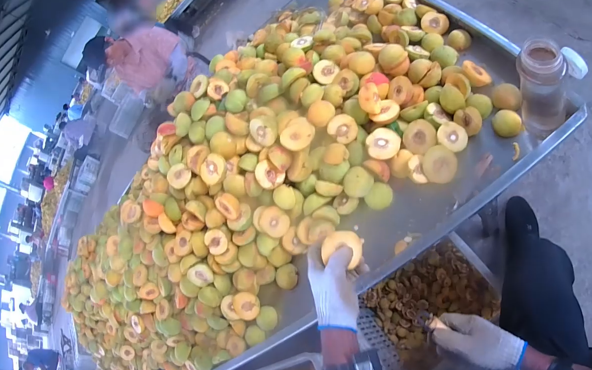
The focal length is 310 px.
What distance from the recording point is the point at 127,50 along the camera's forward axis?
1402 millimetres

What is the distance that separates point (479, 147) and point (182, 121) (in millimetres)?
687

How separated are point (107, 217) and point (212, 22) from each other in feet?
8.580

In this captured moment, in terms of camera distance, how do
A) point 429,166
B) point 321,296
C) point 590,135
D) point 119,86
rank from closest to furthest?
point 321,296 < point 429,166 < point 590,135 < point 119,86

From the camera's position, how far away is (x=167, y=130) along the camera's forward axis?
73.7 centimetres

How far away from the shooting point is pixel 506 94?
0.487m

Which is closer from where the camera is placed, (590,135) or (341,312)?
(341,312)

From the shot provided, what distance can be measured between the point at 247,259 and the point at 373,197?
0.328 metres

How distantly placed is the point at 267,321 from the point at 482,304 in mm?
561

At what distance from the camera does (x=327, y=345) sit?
1.330 ft

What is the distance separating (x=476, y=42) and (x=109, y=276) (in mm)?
1312

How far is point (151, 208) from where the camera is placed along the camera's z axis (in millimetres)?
758

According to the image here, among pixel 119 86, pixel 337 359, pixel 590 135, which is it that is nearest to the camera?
pixel 337 359

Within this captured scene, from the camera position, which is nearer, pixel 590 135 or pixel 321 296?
pixel 321 296

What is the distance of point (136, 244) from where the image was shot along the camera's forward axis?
2.699 feet

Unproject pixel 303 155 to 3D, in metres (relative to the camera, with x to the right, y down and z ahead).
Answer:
(0.016, -0.061, 0.649)

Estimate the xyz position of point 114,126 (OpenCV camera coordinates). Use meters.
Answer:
(-2.576, -0.838, 3.736)

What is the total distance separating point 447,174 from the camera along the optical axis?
1.738ft

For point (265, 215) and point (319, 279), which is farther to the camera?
point (265, 215)

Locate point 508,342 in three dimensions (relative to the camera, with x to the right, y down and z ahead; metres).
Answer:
(0.282, 0.215, 0.307)

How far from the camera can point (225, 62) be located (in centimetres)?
84.5

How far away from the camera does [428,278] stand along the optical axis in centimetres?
81.2

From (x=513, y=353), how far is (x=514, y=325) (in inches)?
1.94
